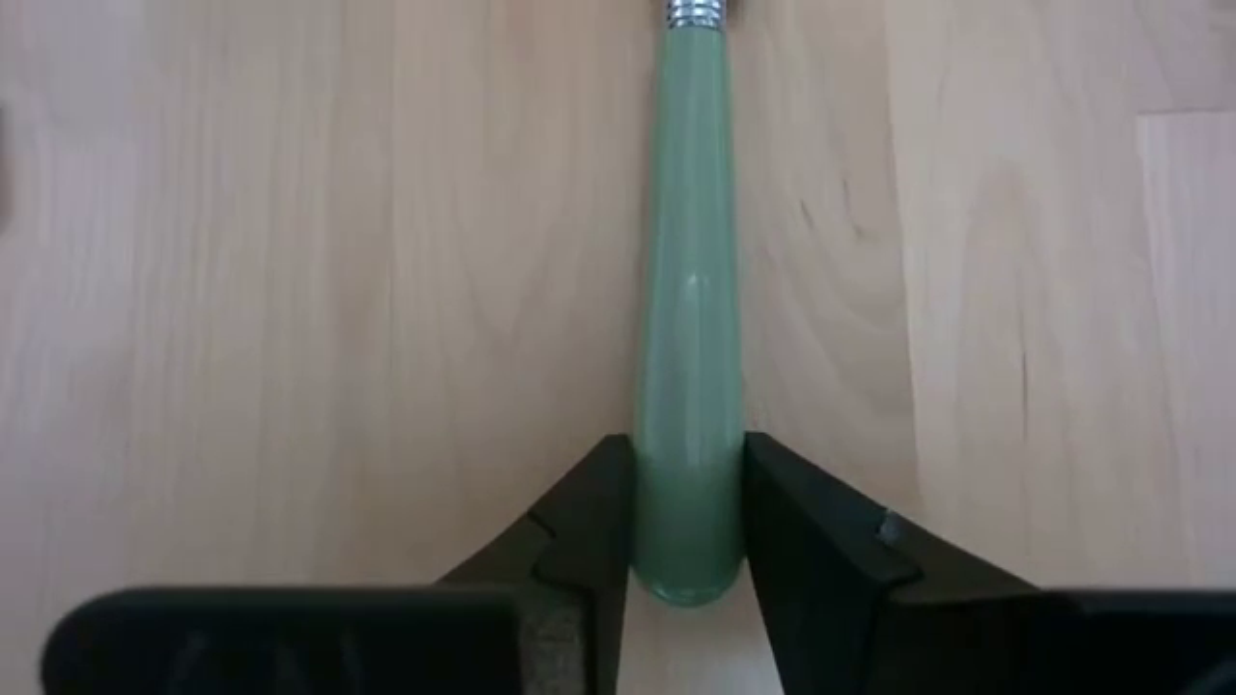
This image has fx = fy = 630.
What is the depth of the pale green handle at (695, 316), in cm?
10.4
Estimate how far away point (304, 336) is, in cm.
10.7
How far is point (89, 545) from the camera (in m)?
0.102
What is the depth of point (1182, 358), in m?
0.112
